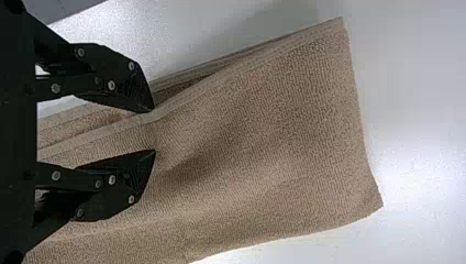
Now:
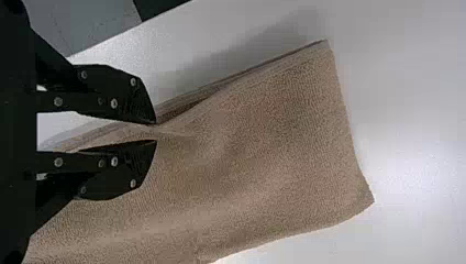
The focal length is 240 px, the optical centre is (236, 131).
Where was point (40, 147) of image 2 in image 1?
hidden
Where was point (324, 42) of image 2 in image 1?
[338, 19]
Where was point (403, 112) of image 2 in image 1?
[422, 106]
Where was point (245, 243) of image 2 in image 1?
[239, 241]
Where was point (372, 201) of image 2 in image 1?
[380, 205]
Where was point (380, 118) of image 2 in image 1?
[396, 111]
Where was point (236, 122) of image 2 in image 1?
[235, 107]
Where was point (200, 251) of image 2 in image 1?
[187, 247]
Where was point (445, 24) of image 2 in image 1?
out of view
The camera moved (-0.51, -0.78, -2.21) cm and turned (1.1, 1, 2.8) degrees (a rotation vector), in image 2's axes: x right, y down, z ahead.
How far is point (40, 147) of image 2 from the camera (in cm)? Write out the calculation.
Match in image 1: hidden, so can't triangulate
Estimated depth ≈ 22.3 cm
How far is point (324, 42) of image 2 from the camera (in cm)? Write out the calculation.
Match in image 1: (338, 19)
Lens distortion: small
With the camera's turn undone = (338, 19) rotated by (-1.1, -1, -2.8) degrees = (327, 21)
Disparity in y = 21 - 42 = -21 px
Pixels from centre = 21 - 131 = -110 px
Depth = (focal length × move down - pixels from centre × move ahead) / disparity = (240 × (-0.78) - (-110) × (-2.21)) / (-21) = (-187.2 - 243.1) / (-21) = -430.3 / (-21) = 20.5 cm
